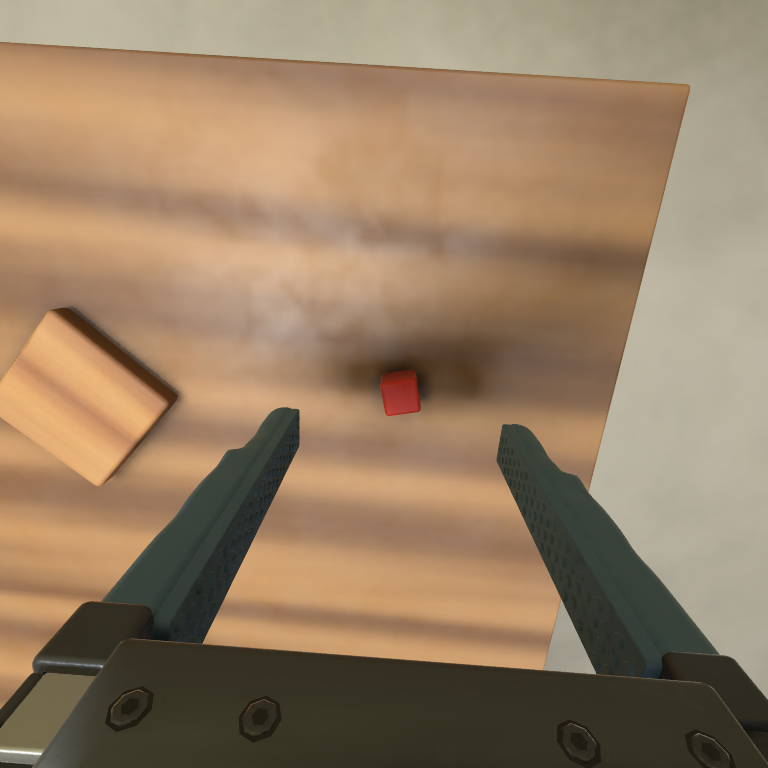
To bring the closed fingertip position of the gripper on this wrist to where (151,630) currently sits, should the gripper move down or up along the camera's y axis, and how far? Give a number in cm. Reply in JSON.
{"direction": "down", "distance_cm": 2.1}

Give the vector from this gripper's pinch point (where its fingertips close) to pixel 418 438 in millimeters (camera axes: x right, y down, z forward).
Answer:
(14, 11, 72)

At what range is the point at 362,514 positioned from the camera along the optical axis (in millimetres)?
256

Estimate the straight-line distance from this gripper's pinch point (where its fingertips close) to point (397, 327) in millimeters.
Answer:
73

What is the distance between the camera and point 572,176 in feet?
0.636

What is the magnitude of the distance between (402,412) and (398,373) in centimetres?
2.2

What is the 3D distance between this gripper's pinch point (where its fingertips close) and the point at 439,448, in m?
0.080

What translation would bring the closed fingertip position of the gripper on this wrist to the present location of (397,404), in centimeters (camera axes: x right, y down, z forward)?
(0.1, -1.0, 4.5)

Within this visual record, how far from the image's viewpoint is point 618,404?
102.6 cm

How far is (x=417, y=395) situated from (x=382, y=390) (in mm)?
18

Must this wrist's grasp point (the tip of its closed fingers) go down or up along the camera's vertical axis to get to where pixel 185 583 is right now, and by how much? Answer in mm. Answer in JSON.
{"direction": "down", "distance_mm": 17}

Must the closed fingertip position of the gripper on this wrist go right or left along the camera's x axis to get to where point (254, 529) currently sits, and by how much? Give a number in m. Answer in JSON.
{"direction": "left", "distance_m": 0.042}

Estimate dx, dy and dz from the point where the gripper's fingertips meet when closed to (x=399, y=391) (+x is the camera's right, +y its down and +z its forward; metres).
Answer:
(0.002, -0.017, 0.043)

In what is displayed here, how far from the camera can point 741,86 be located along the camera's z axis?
0.812 metres

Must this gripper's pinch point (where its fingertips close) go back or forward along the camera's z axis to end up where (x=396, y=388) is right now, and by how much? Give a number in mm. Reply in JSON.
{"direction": "forward", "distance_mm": 43}

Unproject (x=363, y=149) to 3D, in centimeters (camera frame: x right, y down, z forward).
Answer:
(-1.0, -11.1, 19.3)

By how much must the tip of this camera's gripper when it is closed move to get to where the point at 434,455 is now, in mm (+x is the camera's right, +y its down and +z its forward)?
(24, 22, 75)

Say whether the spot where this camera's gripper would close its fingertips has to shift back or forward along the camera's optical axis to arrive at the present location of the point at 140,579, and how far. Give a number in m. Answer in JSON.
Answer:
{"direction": "back", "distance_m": 0.089}

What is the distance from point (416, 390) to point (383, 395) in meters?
0.017

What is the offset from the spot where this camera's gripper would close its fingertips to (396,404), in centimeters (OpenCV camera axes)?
(0.0, -1.0, 4.5)
